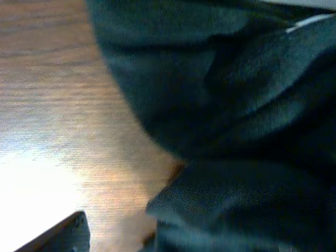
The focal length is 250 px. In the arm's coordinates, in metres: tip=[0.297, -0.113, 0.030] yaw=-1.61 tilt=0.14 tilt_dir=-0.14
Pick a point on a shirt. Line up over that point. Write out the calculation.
Shirt: at (261, 151)
Going straight down, the gripper lands at: (183, 184)
Error right in the picture ~ 0.039 m
Error up in the picture ~ 0.016 m
Picture right, in the arm's axes = (cos(yaw), sin(yaw)) = (cos(-1.61), sin(-1.61)) = (-0.039, -0.999)
Picture up, in the arm's axes = (-sin(yaw), cos(yaw)) = (0.999, -0.039)
Move = error right * picture right + error up * picture up = 0.039 * (-0.039, -0.999) + 0.016 * (0.999, -0.039) = (0.014, -0.040) m
Target = tip + move = (0.297, -0.113) + (0.014, -0.040) = (0.311, -0.153) m
Length of the move = sqrt(0.014**2 + (-0.040)**2) = 0.042 m
Lined up to begin with (within 0.02 m)? 0.042 >= 0.02, so no
